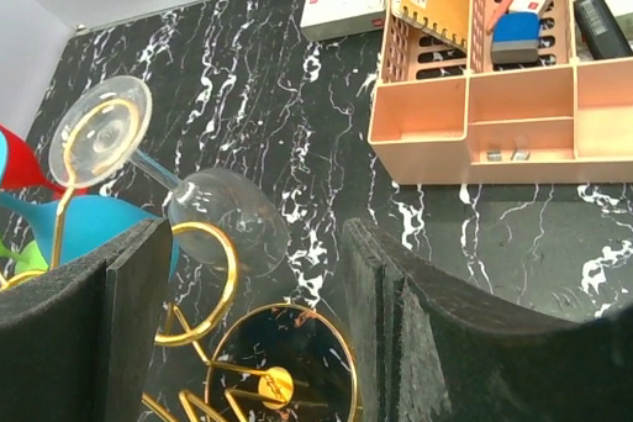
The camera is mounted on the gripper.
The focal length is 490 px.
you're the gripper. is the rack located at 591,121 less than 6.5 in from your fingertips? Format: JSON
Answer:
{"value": false}
